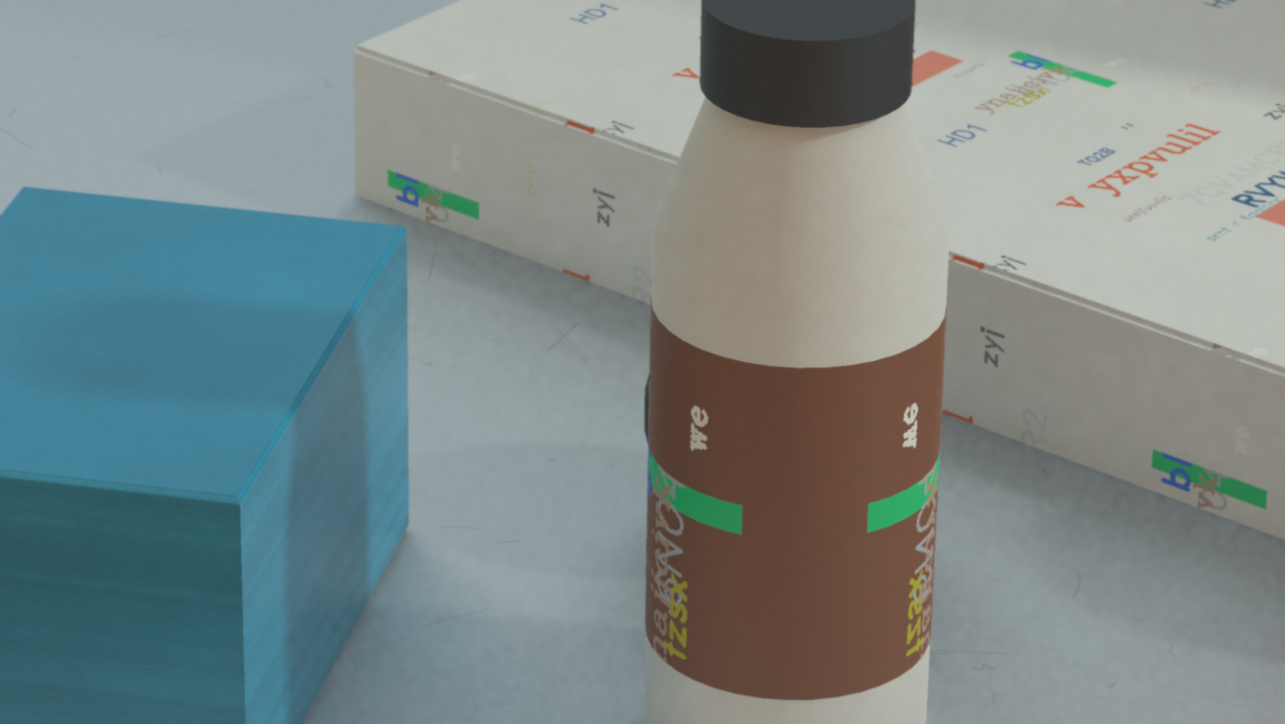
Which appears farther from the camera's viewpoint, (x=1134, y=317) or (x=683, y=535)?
(x=1134, y=317)

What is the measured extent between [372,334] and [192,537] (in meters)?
0.07

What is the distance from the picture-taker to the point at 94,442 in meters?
0.69

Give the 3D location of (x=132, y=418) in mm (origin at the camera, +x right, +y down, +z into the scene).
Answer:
(-73, 8, 694)

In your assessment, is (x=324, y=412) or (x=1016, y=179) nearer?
(x=324, y=412)

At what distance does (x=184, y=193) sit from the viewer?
89.3 cm

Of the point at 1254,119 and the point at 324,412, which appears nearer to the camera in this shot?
the point at 324,412

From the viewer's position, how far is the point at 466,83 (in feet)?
2.84

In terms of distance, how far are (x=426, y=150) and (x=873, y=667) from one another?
205 millimetres

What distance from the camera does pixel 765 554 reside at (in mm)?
692

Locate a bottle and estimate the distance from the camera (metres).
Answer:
(796, 378), 0.679 metres

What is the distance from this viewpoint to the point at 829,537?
27.19 inches

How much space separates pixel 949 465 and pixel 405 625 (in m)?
0.10

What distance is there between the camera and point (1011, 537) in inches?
30.66

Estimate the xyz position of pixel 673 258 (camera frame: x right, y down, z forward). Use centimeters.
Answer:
(0.4, -1.5, 68.2)

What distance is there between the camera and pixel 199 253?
0.74 m

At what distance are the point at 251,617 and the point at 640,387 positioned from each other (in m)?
0.15

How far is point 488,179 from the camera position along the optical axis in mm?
869
